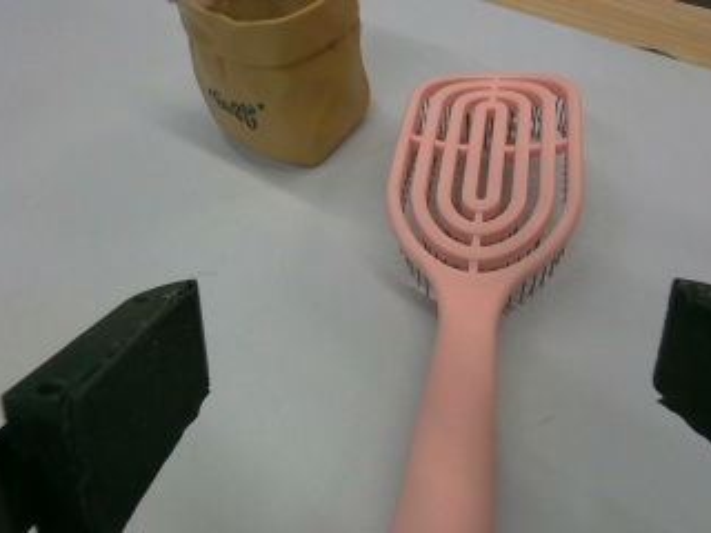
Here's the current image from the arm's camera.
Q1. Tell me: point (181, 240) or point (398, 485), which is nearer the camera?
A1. point (398, 485)

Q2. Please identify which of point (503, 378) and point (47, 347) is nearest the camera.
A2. point (503, 378)

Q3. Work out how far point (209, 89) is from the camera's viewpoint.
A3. roughly 22.7 centimeters

